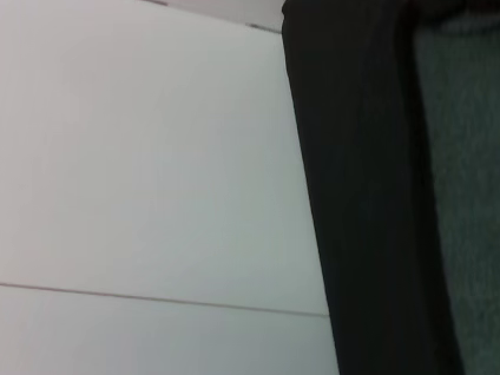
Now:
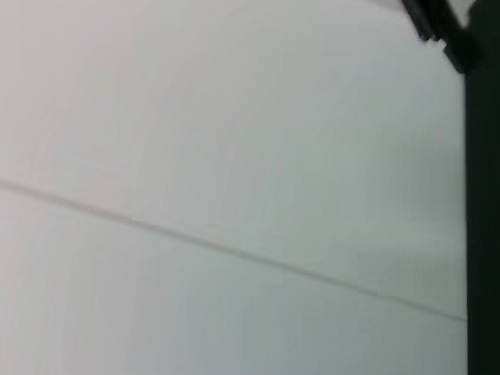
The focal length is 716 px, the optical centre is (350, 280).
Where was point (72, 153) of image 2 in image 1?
out of view
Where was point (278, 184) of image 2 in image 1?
[107, 210]
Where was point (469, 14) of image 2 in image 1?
[282, 12]
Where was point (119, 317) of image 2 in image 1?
out of view
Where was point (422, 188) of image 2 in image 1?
[263, 190]
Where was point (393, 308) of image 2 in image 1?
[251, 317]
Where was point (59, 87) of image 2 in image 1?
out of view
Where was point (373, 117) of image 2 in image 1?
[199, 126]
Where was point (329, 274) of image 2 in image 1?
[178, 294]
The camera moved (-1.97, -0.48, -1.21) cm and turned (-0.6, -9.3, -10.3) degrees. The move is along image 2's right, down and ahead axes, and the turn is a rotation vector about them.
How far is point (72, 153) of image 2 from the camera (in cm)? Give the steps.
In image 1: out of view, so can't triangulate
Depth ≈ 47.8 cm
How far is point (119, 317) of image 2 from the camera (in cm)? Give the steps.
In image 1: out of view, so can't triangulate
Depth ≈ 42.1 cm
